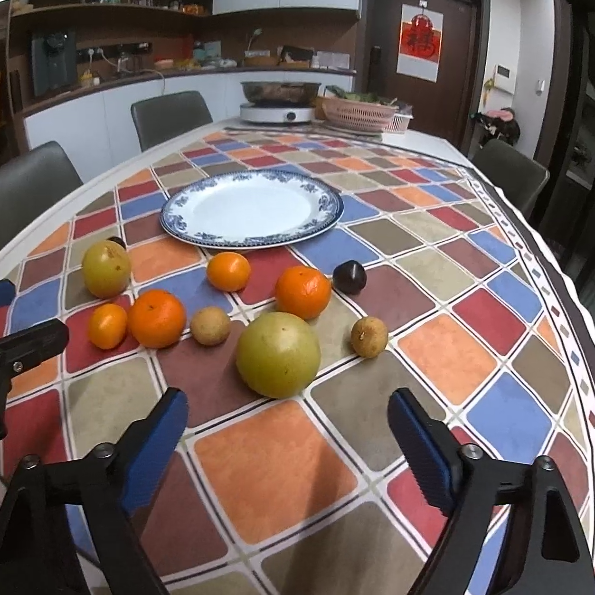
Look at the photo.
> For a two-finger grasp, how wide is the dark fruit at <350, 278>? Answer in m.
0.027
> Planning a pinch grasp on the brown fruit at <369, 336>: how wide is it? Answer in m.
0.025
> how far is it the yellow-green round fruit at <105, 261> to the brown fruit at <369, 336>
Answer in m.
0.209
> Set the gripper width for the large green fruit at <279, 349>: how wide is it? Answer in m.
0.048
